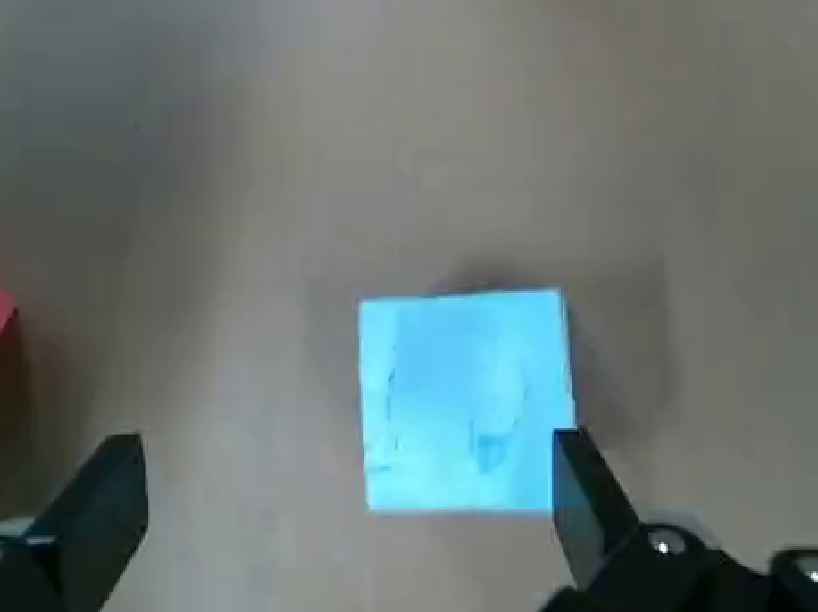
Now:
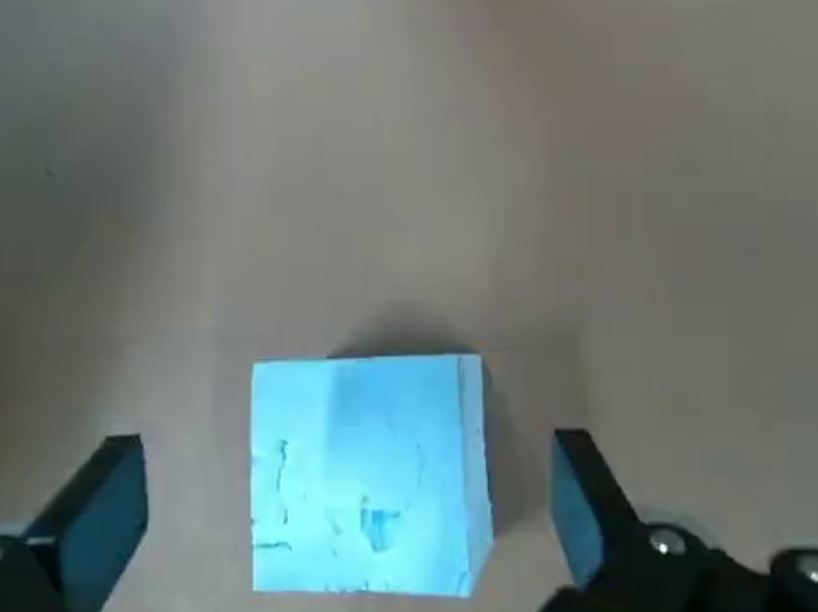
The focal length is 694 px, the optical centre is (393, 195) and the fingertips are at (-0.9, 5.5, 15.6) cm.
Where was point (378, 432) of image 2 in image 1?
[480, 364]
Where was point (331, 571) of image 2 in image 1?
[441, 492]
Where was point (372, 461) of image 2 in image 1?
[475, 391]
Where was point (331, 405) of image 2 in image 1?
[432, 340]
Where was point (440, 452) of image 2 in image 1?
[539, 381]
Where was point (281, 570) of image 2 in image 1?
[394, 491]
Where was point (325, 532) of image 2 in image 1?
[435, 457]
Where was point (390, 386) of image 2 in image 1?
[487, 321]
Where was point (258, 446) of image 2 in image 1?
[368, 379]
